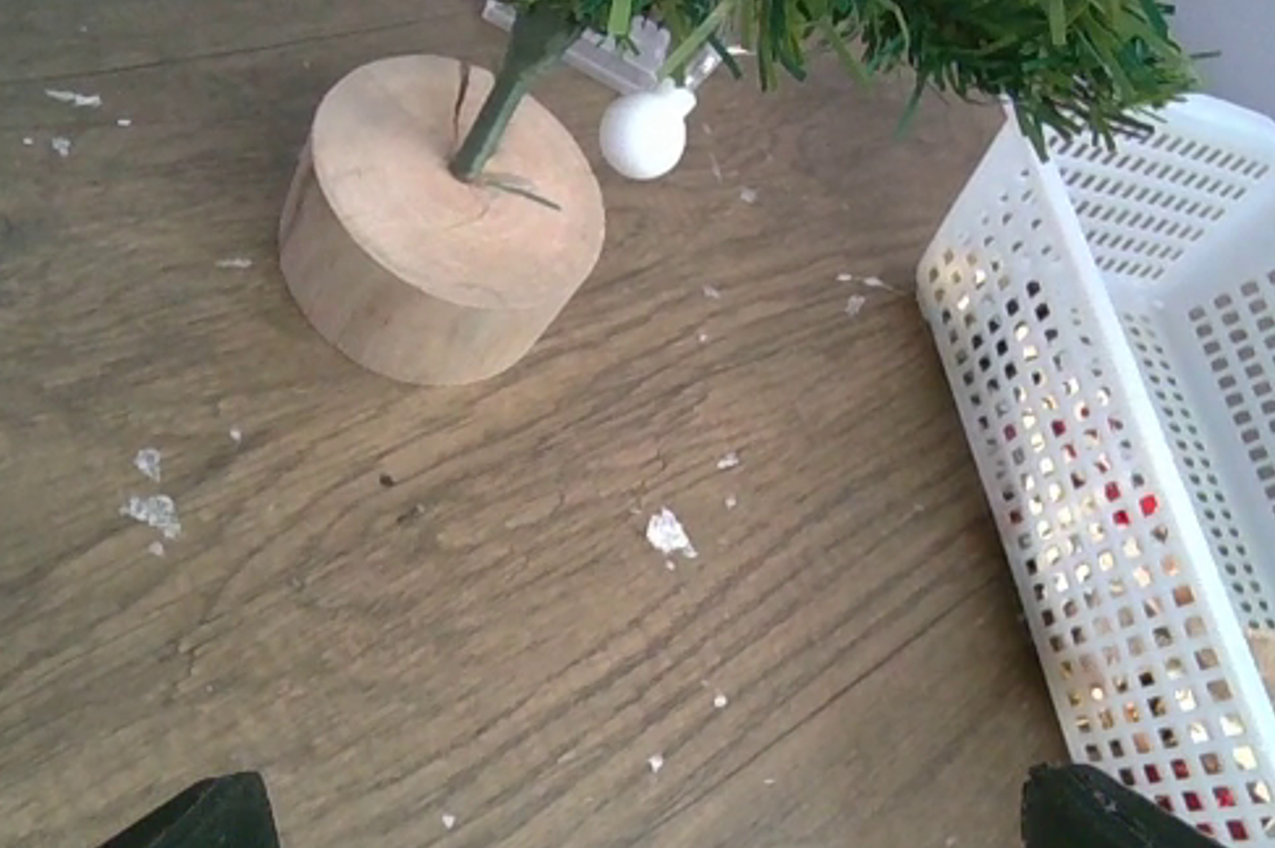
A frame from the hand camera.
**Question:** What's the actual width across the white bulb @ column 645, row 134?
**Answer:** 0.6 inches

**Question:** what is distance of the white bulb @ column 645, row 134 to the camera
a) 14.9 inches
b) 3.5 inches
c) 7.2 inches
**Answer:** c) 7.2 inches

